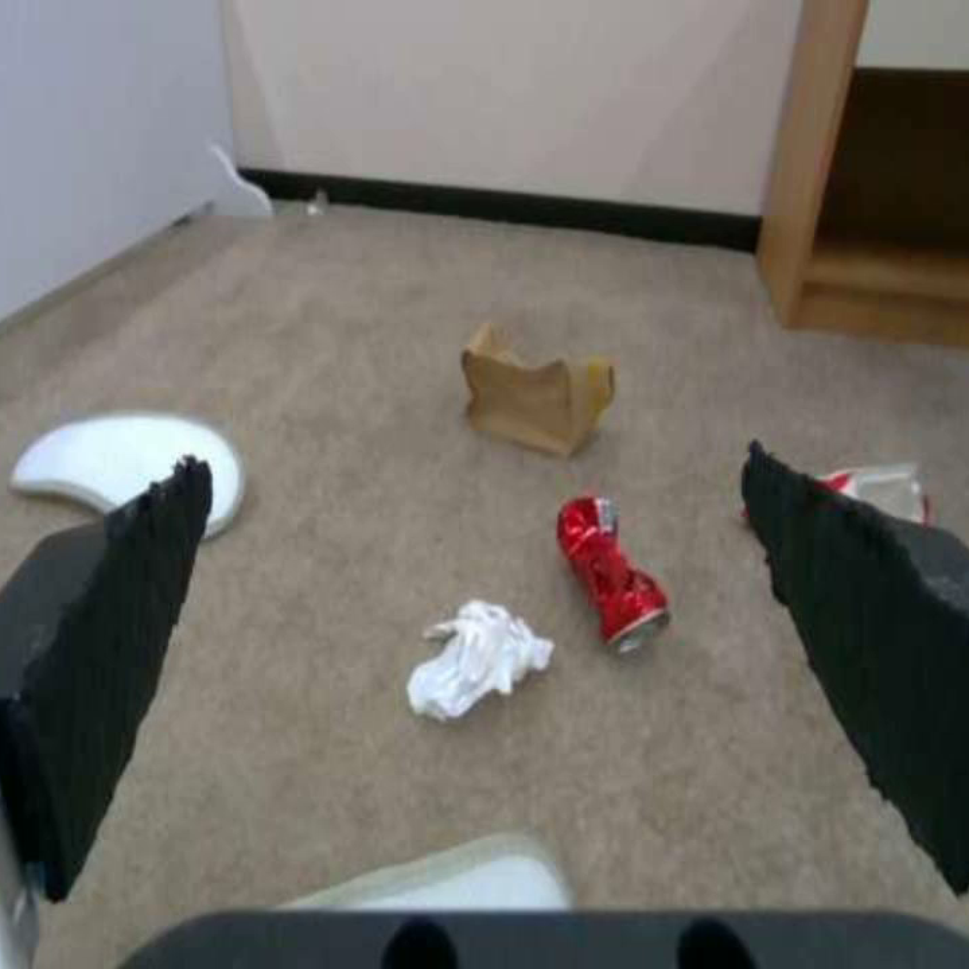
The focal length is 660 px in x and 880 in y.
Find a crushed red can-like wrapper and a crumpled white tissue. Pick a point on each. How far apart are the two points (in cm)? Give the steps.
Crushed red can-like wrapper: pixel (611, 573), depth: about 53.8 cm
Crumpled white tissue: pixel (477, 657), depth: about 51.2 cm
Offset across the image: about 12.2 cm
Depth offset = 53.8 - 51.2 = 2.6 cm
Distance = sqrt(offset across the image^2 + depth offset^2) = sqrt(12.2^2 + 2.6^2) = 12.5 cm
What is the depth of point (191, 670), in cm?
52.6
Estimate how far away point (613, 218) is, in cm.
134.1
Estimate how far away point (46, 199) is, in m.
1.023
